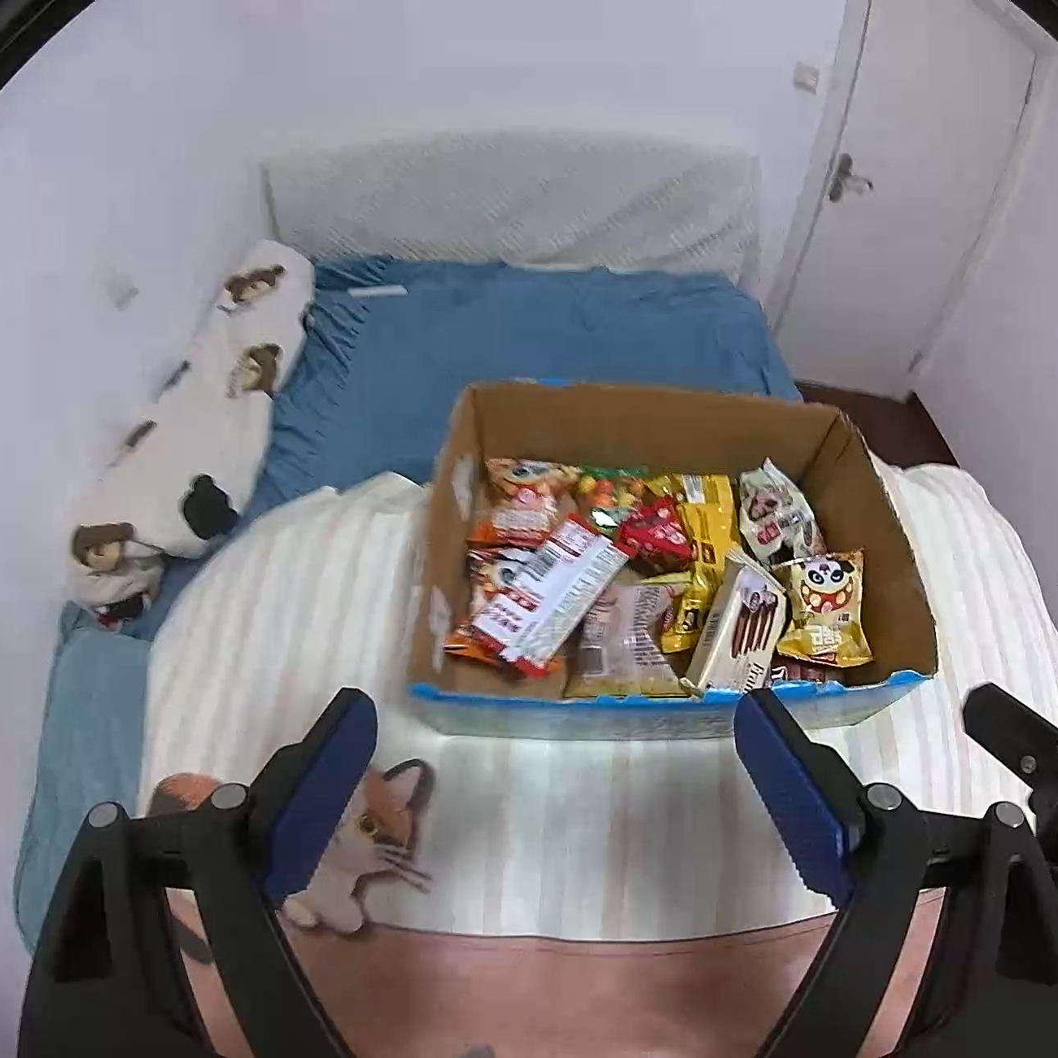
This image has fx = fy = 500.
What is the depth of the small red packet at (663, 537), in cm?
33.8
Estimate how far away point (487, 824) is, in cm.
26.7
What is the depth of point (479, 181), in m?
1.010
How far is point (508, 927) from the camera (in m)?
0.234
